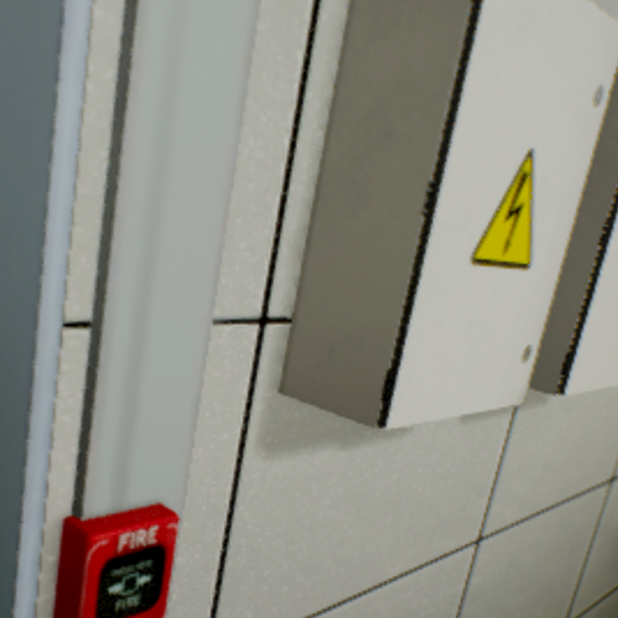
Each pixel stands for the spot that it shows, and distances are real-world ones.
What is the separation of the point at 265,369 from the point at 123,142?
357mm

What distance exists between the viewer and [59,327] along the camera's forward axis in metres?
0.68

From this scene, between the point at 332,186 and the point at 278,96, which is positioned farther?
the point at 332,186

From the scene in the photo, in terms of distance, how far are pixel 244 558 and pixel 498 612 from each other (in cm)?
109

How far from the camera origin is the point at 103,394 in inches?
28.0

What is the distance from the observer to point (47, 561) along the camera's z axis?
718mm

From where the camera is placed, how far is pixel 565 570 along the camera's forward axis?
216 cm

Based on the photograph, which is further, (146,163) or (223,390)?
(223,390)

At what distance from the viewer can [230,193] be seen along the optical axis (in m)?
0.80

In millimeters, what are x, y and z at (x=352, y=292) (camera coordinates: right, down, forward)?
(45, -13, 892)

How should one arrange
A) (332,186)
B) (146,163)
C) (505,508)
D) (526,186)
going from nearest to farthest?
1. (146,163)
2. (332,186)
3. (526,186)
4. (505,508)

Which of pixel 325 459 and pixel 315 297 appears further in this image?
pixel 325 459

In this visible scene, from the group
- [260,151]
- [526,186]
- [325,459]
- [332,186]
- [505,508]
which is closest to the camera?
[260,151]

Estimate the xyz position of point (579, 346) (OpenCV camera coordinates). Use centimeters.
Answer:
(42, 7, 127)

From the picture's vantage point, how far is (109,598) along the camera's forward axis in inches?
28.6

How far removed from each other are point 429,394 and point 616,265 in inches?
21.0

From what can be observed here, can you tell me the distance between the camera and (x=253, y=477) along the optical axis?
0.96m

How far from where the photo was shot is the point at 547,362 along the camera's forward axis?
50.8 inches

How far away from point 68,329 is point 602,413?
167 centimetres

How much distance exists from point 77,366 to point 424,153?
1.40 feet

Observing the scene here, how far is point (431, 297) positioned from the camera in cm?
87

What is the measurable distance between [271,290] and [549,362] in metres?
0.58

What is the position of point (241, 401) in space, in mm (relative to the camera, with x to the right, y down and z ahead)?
(-87, 118, 909)
